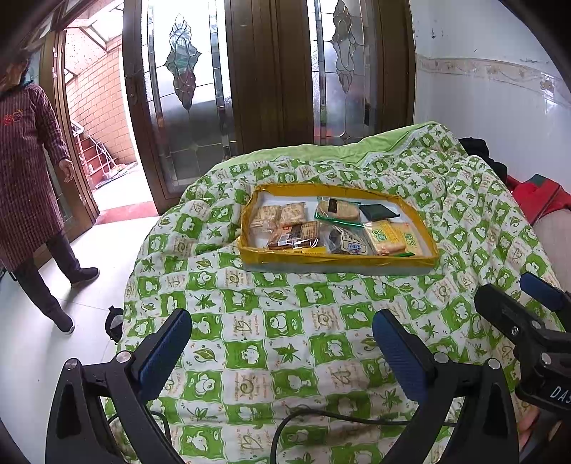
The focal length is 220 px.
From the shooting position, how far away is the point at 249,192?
0.420m

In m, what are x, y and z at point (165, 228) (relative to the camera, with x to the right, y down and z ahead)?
(-0.189, -0.028, 0.320)

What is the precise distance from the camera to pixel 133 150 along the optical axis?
2.913m

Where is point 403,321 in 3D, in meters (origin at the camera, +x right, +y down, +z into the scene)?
(0.154, 0.095, 0.235)

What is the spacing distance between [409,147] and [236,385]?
2.253 ft

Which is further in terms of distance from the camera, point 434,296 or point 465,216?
point 465,216

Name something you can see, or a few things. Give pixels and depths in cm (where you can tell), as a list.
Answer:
- black cable [310, 411]
- dark green packet [378, 213]: 35.4 cm
- striped maroon coat [25, 178]
- shallow yellow-rimmed tray [335, 259]: 26.1 cm
- round cracker pack [339, 211]: 35.6 cm
- green-and-white quilt [286, 339]: 22.8 cm

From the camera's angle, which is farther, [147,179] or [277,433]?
[147,179]

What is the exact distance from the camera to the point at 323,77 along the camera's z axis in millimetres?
854

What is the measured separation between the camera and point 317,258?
263 millimetres

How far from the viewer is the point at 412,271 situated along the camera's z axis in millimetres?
283

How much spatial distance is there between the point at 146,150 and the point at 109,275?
2.542 feet

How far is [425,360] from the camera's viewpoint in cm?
6.0

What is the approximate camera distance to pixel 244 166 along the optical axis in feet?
1.607

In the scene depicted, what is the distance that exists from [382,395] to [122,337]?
31.9 cm

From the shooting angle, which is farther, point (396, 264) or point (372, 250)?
point (372, 250)

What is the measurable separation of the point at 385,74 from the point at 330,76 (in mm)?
313

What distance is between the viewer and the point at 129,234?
3.957 feet
